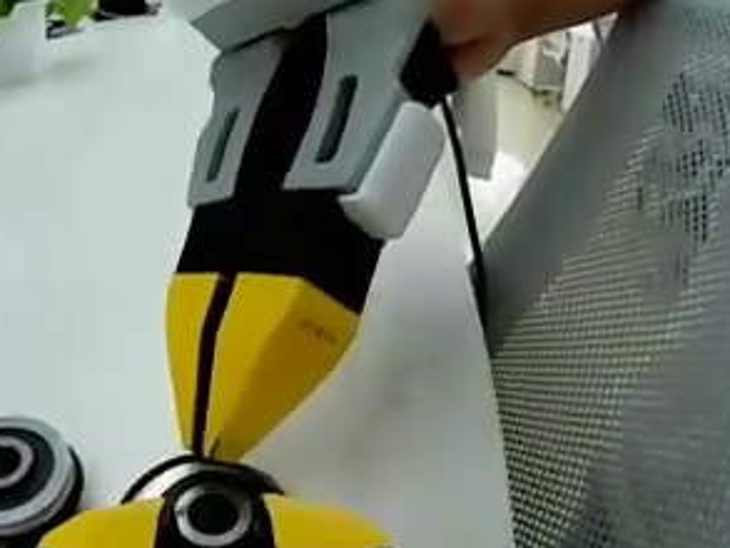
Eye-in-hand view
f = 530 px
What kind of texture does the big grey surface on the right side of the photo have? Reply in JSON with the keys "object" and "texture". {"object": "big grey surface on the right", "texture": "mesh with many small holes"}
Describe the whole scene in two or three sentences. A grey, black and yellow gripper is held by a hand over a white surface, its tip pointing down towards a round metal and black part. Another round part lies at the lower left, and yellow fingertips show at the bottom edge. A grey mesh surface fills the right side, with some green leaves at the top left.
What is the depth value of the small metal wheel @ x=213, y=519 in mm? 121 mm
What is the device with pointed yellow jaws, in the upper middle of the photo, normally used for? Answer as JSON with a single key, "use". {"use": "gripping and picking up objects"}
